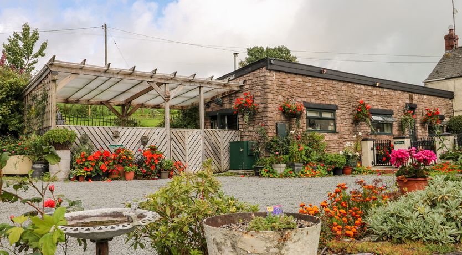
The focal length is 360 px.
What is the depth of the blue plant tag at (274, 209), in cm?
229.9
